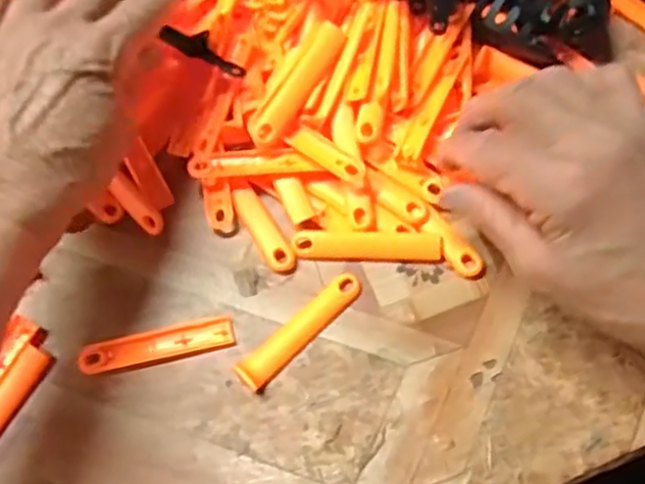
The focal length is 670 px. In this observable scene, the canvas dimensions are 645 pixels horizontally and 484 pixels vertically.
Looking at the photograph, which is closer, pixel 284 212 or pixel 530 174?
pixel 530 174

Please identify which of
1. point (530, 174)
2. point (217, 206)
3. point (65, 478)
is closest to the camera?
point (530, 174)

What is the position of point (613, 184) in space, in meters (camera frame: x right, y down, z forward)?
(0.110, -0.022, 0.254)

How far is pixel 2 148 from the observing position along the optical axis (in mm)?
272

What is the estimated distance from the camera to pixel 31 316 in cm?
34.4

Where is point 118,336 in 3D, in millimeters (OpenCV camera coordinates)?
(-103, 48, 341)

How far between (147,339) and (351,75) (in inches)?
6.85

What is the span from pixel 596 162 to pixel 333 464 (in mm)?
175

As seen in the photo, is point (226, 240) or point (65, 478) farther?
point (226, 240)

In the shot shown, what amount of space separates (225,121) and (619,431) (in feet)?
0.81

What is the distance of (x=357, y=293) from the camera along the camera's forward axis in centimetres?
34.0

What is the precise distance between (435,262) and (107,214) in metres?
0.18

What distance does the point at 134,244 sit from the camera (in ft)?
1.19

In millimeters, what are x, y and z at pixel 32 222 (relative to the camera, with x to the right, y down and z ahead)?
(-116, -8, 270)

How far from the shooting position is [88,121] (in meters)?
0.29

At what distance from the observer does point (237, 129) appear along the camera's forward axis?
361mm

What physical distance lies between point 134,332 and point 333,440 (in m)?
0.11

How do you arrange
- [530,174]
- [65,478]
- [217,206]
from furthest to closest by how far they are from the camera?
[217,206] > [65,478] > [530,174]

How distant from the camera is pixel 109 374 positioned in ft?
1.09

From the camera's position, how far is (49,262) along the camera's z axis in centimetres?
36.0

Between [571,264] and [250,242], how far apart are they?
0.16 meters

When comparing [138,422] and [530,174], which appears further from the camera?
[138,422]

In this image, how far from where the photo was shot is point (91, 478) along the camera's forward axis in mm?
316
